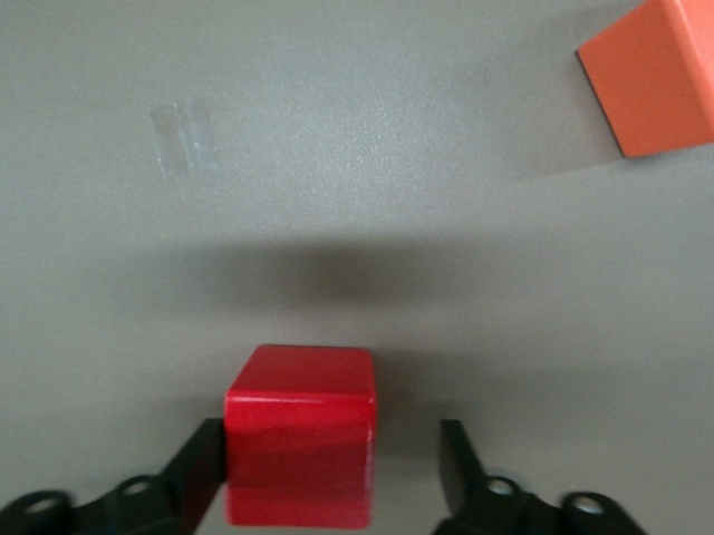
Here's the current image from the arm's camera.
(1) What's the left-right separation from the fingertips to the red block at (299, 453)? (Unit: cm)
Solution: Left: 1.0cm
